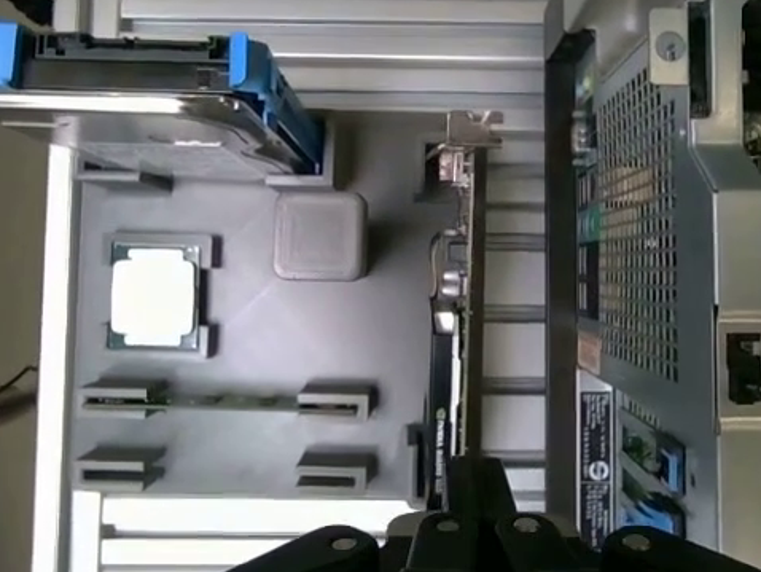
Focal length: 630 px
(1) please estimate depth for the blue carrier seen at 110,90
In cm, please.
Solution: 19.0 cm
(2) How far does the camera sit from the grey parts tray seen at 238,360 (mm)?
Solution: 332 mm
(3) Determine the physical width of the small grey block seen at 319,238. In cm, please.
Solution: 3.0 cm
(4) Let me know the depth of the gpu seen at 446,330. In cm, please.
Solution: 25.8 cm
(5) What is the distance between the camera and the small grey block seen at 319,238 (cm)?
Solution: 19.9 cm
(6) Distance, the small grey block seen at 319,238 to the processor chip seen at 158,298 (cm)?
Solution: 16.2 cm
